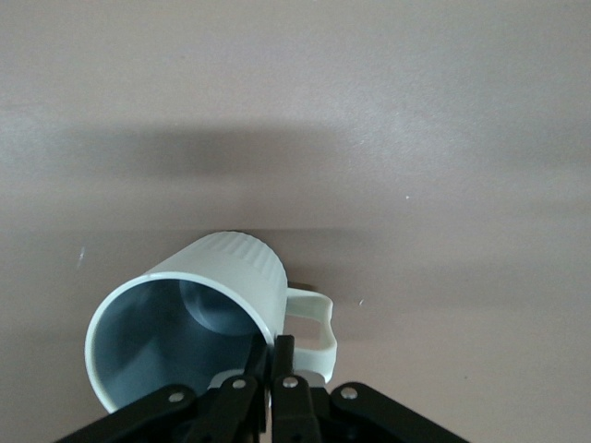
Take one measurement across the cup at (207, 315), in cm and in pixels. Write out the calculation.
True span ≈ 13.0 cm
Edge pixels: (87, 333), (328, 298)
Apparent span = √((328 − 87)² + (333 − 298)²) = 244 px
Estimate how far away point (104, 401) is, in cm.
15.0
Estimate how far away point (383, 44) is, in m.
0.213
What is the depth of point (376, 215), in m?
0.236
